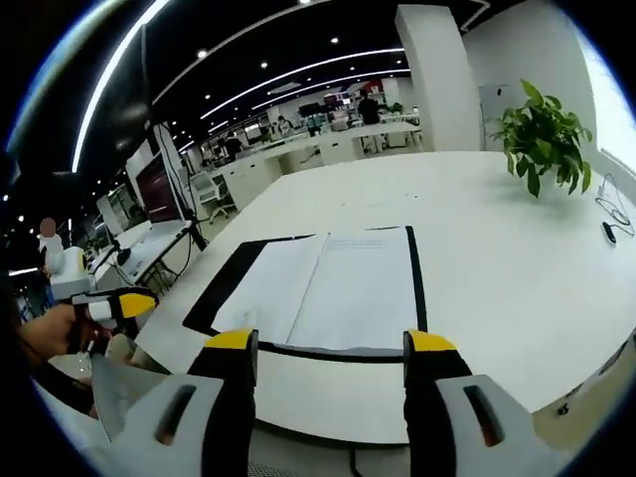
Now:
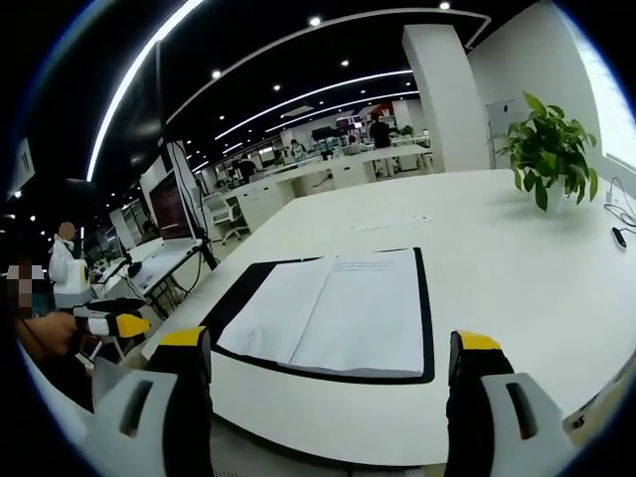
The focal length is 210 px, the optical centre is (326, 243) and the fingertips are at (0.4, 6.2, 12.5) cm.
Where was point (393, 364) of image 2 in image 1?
[390, 343]
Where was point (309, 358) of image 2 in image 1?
[305, 338]
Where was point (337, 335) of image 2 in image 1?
[332, 314]
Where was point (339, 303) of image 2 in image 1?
[333, 282]
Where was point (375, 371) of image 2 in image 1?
[372, 350]
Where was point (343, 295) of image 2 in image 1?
[336, 274]
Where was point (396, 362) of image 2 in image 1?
[392, 341]
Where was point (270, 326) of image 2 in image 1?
[265, 307]
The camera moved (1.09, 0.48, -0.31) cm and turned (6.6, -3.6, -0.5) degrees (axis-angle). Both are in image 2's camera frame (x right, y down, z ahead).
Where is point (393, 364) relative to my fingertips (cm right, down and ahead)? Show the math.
In image 1: (390, 343)
Lens distortion: too large to triangulate
Estimated depth: about 22.4 cm
Right of the camera: about 8.6 cm
Down from the camera: about 15.3 cm
From the fingertips = (right, down, depth) - fingertips = (8.6, 15.3, 22.4) - (0.4, 6.2, 12.5) = (8.2, 9.1, 9.9) cm
Between the fingers? no
